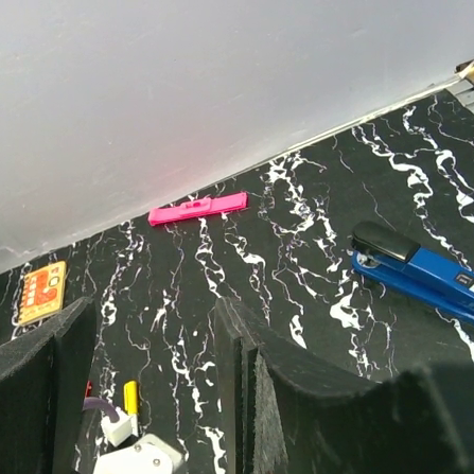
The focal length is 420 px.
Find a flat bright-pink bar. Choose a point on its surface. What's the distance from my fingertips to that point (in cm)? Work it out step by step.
Where the fingertips would meet: pixel (154, 305), depth: about 14.9 cm
Flat bright-pink bar: pixel (197, 208), depth: about 63.1 cm
Forward = object depth - fingertip depth = 63.1 - 14.9 = 48.2 cm
Right of the fingertips: about 4.0 cm
Down from the fingertips: about -9.2 cm
Straight-line distance = sqrt(forward^2 + right^2 + down^2) = sqrt(48.2^2 + 4.0^2 + (-9.2)^2) = 49.2 cm
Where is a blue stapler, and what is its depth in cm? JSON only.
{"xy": [431, 278], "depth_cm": 38.0}
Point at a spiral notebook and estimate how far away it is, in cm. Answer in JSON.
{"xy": [41, 293], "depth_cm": 67.7}
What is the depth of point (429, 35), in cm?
54.4
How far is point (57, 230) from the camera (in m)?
0.75
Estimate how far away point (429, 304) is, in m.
0.40
